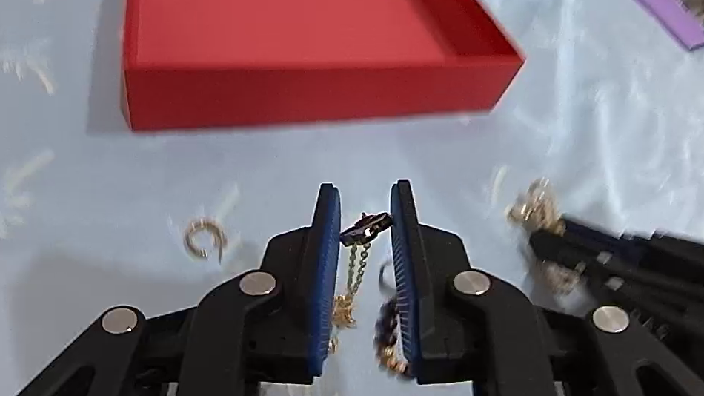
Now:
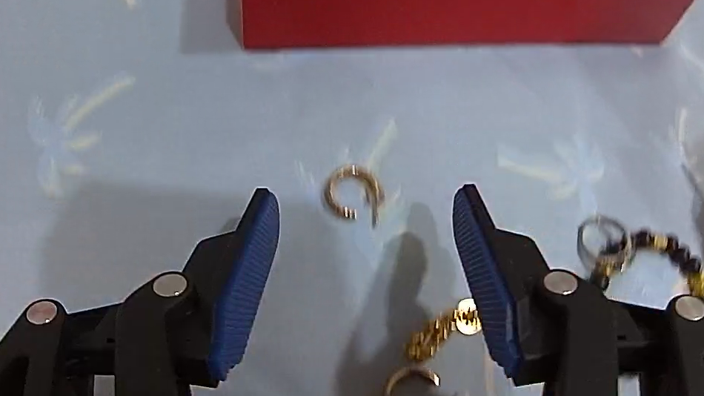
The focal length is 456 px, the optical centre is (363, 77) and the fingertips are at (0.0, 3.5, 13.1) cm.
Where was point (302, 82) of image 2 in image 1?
[172, 158]
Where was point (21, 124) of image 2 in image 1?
out of view
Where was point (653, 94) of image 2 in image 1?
[471, 157]
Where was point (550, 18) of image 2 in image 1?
[381, 100]
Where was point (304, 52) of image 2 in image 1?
[175, 133]
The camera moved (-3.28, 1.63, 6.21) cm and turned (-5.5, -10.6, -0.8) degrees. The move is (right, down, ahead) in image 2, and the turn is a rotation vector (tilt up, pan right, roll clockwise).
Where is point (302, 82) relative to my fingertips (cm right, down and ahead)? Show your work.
Match in image 1: (172, 158)
Lens distortion: too large to triangulate
Depth ≈ 17.1 cm
Right of the camera = (x - centre x) × depth / focal length = (302 - 363) × 17.1 / 456 = -2.3 cm
Down from the camera = (y - centre y) × depth / focal length = (82 - 77) × 17.1 / 456 = 0.2 cm
Offset = (right, down, depth) - fingertips = (-2.3, 0.2, 17.1) - (0.0, 3.5, 13.1) = (-2.3, -3.3, 4.0) cm
Would the fingertips close on that exact spot? no
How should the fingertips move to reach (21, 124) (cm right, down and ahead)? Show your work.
Match in image 1: out of view, so can't triangulate
Depth ≈ 13.3 cm
Right of the camera ≈ -12.7 cm
Down from the camera ≈ 1.7 cm
Offset = (right, down, depth) - fingertips = (-12.7, 1.7, 13.3) - (0.0, 3.5, 13.1) = (-12.7, -1.8, 0.2) cm
Would the fingertips close on that exact spot? no
